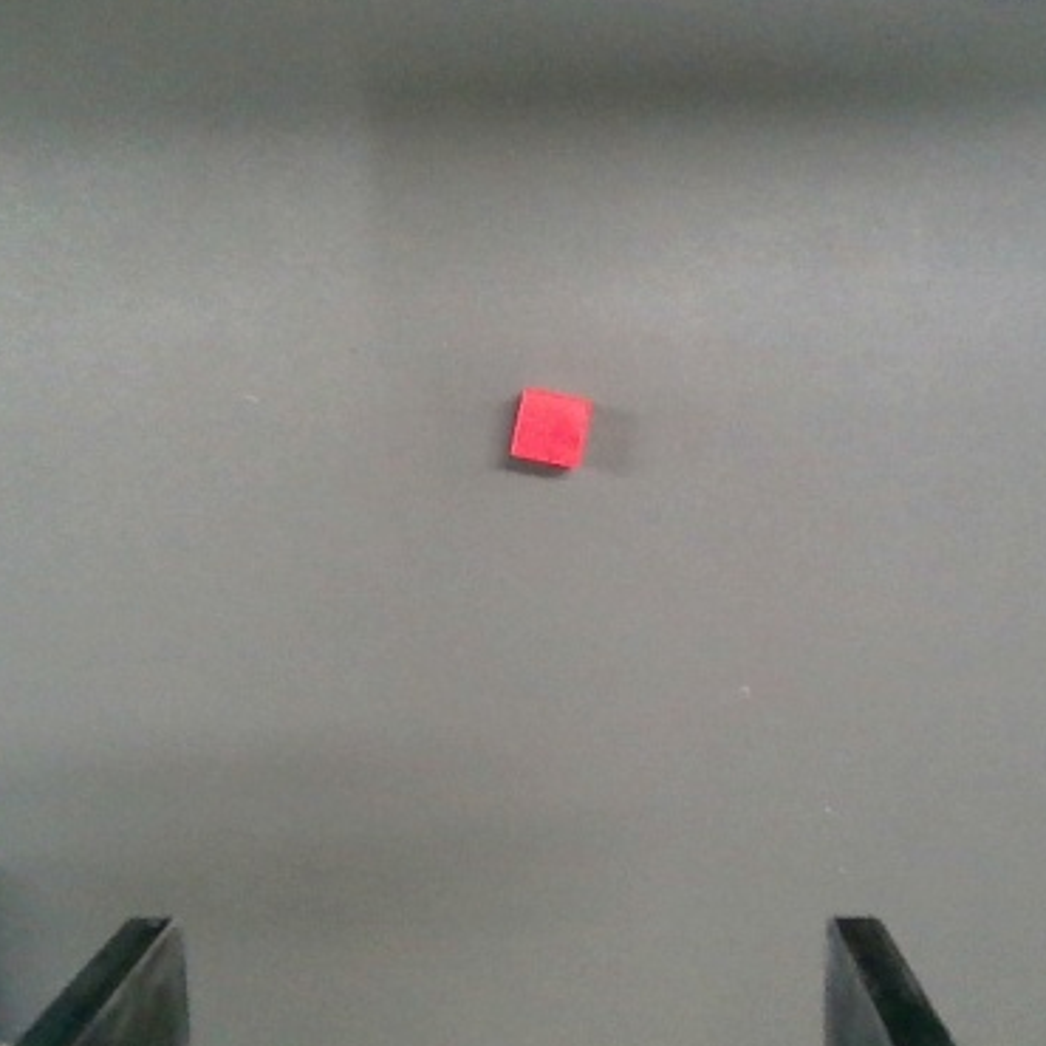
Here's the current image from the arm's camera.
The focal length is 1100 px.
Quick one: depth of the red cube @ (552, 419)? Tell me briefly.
The camera is separated from the red cube @ (552, 419) by 583 mm.
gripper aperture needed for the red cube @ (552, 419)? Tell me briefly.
The estimated width of the red cube @ (552, 419) is 39 mm.
